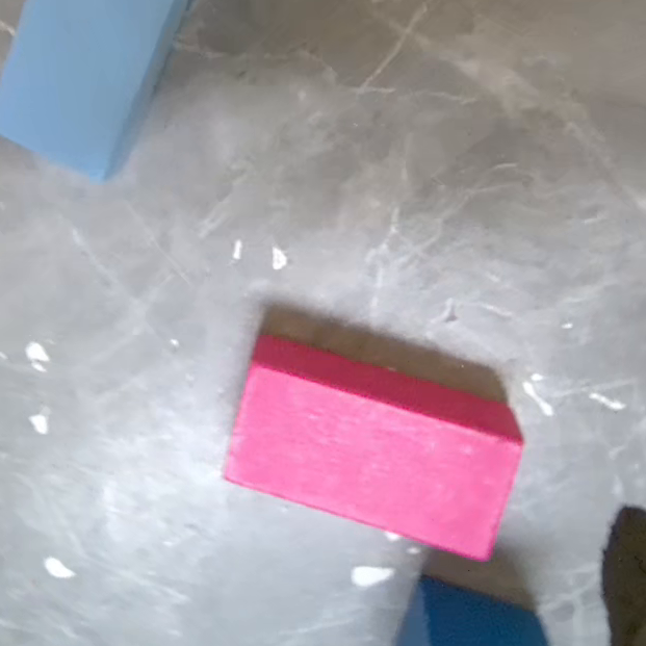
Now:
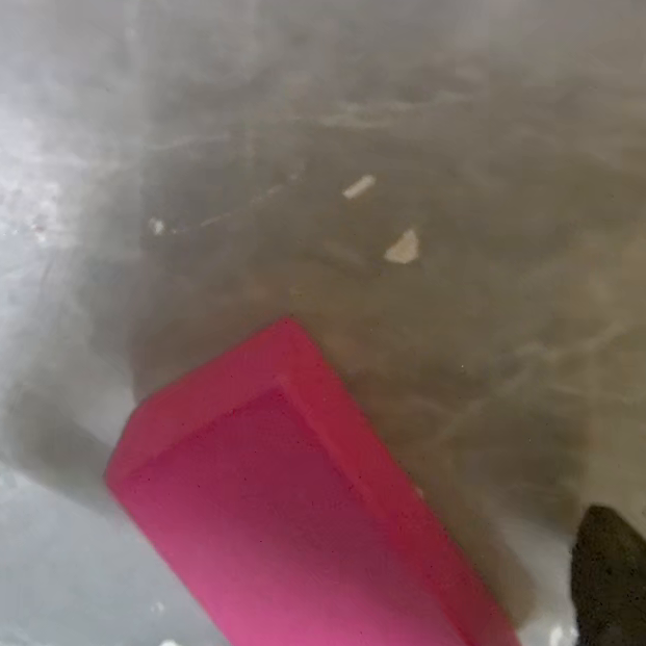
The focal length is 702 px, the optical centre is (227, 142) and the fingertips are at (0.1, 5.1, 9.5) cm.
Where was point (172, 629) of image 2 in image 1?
[354, 560]
